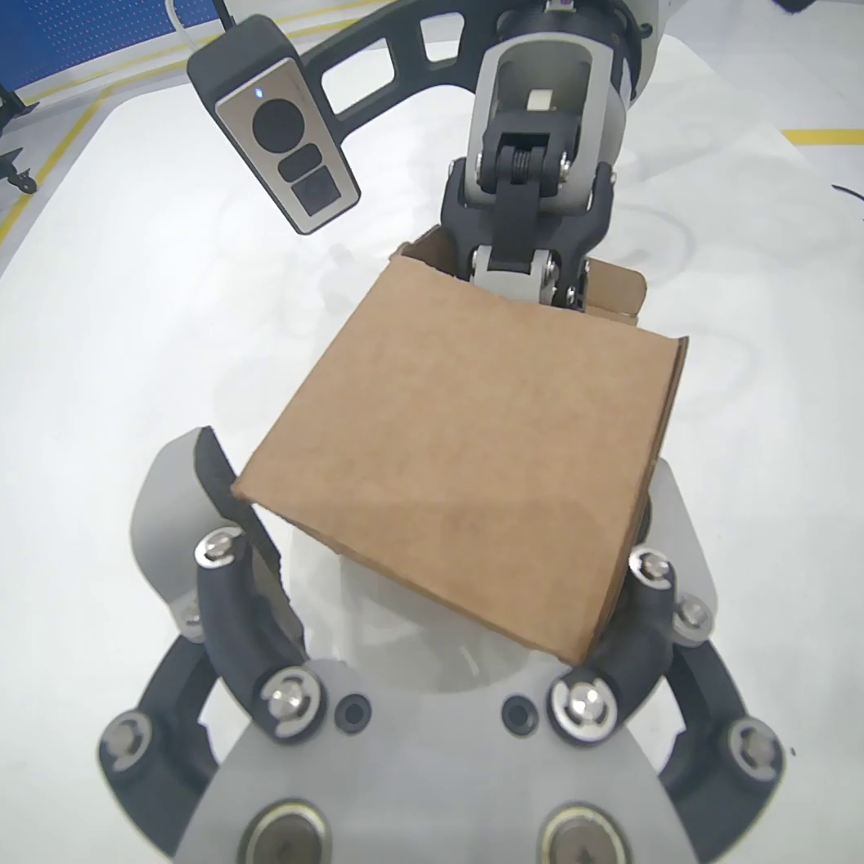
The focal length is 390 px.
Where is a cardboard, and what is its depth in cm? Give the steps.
Position in the image: (469, 442)
Edge pixels: (336, 338), (645, 491)
Size in the image = sqrt((645 - 336)**2 + (491 - 338)**2) = 345 px
Physical size ~ 8.2 cm
Depth = focal length * physical size / size in the image = 390 * 8.2 / 345 = 9.3 cm
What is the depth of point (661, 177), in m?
0.254
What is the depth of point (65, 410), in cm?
20.1
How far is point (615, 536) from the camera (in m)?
0.079
